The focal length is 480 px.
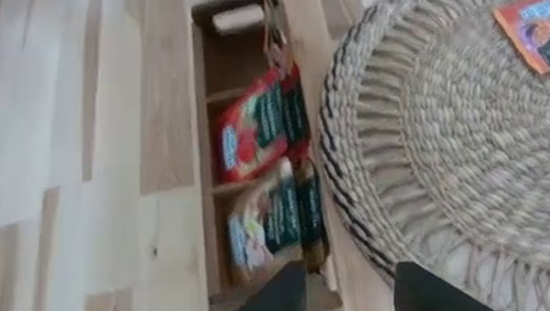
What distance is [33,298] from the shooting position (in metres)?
0.369

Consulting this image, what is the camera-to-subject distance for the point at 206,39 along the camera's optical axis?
400 mm

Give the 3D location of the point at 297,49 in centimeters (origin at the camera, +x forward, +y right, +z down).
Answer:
(43.4, 2.1, -9.3)

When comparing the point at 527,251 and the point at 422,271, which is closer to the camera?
the point at 422,271

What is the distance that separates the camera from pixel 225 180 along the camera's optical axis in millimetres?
336

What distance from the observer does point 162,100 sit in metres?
0.439

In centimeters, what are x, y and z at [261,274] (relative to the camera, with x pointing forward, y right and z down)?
(28.2, -0.8, 7.1)

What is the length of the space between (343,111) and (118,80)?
8.53 inches

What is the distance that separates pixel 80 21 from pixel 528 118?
17.17 inches

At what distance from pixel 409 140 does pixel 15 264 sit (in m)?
0.325

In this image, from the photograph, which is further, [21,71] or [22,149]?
[21,71]

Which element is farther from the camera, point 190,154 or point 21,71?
point 21,71

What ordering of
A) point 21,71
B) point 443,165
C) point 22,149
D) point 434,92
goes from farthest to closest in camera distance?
point 21,71 > point 22,149 > point 434,92 > point 443,165

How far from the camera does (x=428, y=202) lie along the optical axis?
1.090 feet

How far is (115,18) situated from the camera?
1.661 ft

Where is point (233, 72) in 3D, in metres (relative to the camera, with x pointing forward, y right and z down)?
(0.407, -0.034, -0.067)

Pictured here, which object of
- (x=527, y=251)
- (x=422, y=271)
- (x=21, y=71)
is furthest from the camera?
(x=21, y=71)

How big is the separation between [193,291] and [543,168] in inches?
10.40

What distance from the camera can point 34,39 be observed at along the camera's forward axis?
1.697 ft

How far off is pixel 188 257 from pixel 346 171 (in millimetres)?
134

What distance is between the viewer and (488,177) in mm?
331

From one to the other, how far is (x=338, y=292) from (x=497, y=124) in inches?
6.82

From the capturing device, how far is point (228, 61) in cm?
40.9
